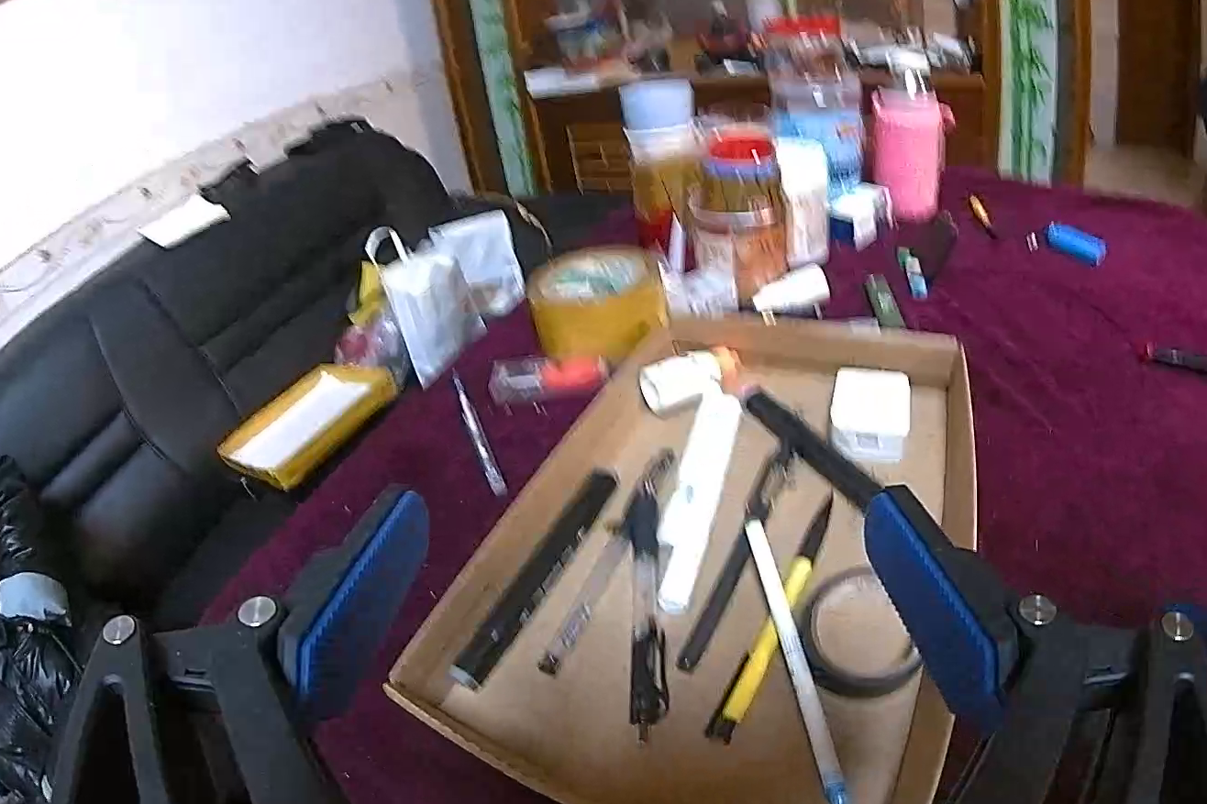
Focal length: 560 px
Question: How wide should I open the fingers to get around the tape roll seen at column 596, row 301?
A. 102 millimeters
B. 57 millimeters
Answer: A

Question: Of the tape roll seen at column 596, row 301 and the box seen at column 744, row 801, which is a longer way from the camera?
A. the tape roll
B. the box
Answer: A

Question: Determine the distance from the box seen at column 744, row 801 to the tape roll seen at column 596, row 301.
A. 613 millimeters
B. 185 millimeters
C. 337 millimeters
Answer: C

